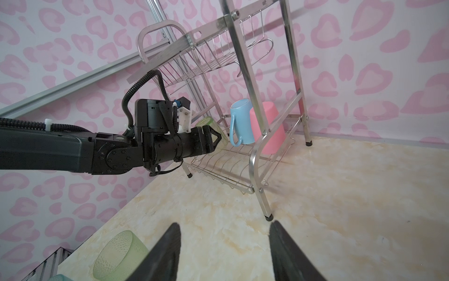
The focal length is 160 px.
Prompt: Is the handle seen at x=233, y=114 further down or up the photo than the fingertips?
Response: Up.

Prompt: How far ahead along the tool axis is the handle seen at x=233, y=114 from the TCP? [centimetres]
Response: About 35.7cm.

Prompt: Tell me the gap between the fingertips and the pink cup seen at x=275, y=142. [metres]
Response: About 0.297m.

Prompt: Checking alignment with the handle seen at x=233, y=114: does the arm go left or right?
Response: Right.

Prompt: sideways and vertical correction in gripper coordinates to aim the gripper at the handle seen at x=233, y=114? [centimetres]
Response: 3.2cm to the right, 4.6cm down.

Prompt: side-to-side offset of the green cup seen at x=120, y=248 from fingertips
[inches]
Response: 8.4in to the left.

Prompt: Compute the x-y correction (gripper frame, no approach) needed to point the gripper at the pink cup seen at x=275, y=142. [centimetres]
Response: 12.3cm to the right, 7.8cm down.

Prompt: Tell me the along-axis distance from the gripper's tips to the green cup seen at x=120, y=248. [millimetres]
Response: About 140mm.

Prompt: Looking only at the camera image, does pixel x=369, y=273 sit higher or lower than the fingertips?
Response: Lower.

